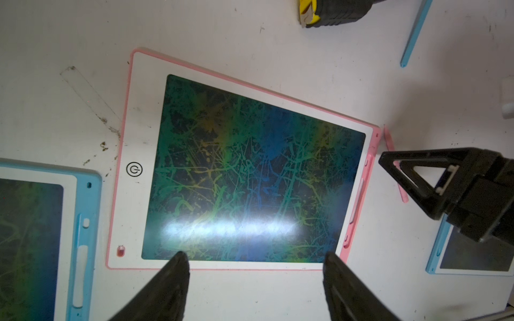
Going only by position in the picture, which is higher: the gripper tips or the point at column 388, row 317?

The gripper tips.

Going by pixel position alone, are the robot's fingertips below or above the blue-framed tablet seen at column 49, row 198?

Below.

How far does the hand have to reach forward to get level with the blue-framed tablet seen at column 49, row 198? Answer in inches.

2.3 inches.

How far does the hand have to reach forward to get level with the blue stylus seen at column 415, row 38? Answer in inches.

8.2 inches.

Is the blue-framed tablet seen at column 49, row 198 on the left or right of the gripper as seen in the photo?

Left.

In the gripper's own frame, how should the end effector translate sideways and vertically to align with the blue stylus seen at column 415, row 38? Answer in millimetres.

Right: 205 millimetres, up: 114 millimetres.

